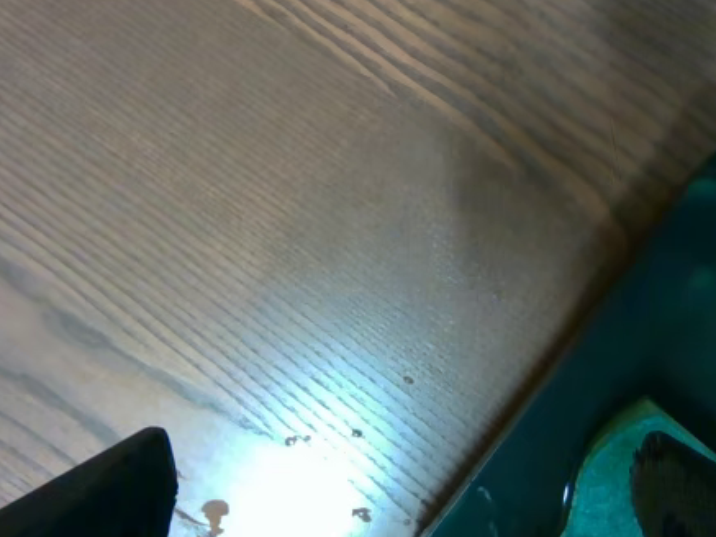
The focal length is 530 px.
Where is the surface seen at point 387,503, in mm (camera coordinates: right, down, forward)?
(15, 121, 272)

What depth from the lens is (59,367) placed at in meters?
0.305

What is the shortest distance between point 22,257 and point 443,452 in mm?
253

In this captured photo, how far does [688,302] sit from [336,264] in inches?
6.92

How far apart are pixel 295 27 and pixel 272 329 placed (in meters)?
0.160

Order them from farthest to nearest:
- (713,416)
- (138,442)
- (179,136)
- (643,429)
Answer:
(179,136) > (713,416) > (643,429) > (138,442)

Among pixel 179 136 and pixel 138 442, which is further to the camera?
pixel 179 136

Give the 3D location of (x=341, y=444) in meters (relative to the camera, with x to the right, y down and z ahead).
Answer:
(-0.008, 0.091, 0.277)

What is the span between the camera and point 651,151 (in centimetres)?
25.1

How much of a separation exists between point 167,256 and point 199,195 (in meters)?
0.037

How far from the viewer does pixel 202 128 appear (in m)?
0.292

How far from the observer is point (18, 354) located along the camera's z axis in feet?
1.014

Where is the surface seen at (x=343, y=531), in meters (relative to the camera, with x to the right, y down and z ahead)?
(-0.007, 0.137, 0.276)

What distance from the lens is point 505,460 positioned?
0.258m

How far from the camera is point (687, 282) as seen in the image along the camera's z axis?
24.5cm

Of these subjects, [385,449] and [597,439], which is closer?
[597,439]

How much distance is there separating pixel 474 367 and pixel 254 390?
0.115 m

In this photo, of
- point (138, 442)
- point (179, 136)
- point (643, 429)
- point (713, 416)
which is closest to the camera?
point (138, 442)

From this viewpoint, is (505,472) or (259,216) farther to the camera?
(259,216)

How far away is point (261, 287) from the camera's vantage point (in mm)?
285

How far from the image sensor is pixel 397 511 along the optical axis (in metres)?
0.271

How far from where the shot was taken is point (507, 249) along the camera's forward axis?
263 millimetres

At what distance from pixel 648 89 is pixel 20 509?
28.7 cm
